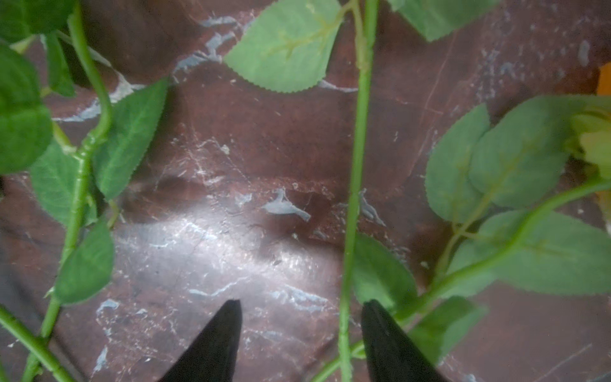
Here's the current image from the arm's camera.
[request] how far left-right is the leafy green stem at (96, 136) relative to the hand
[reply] Left 9.2 centimeters
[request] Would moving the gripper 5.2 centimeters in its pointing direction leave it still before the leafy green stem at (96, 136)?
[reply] No
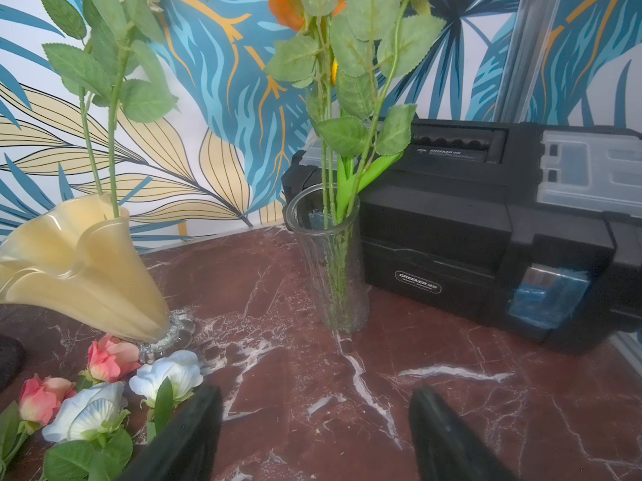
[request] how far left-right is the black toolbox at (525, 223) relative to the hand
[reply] Right 19.6 centimeters
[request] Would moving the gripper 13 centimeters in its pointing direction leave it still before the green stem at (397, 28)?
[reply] Yes
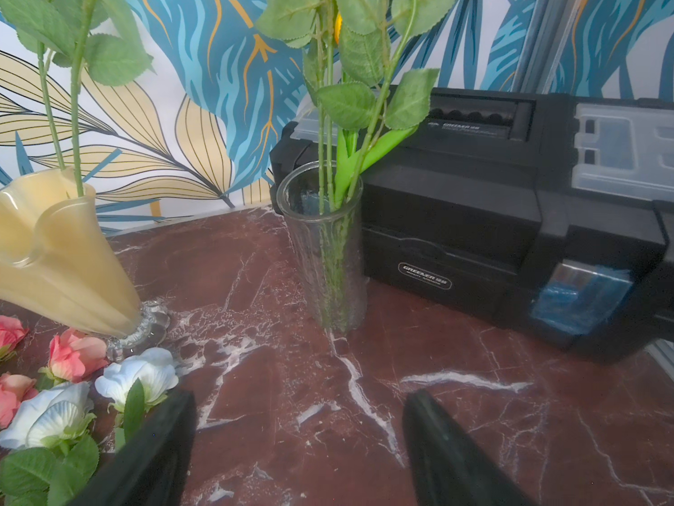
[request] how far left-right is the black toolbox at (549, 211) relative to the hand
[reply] Right 20.1 centimeters
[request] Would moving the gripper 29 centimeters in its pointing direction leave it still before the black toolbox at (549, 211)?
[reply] No
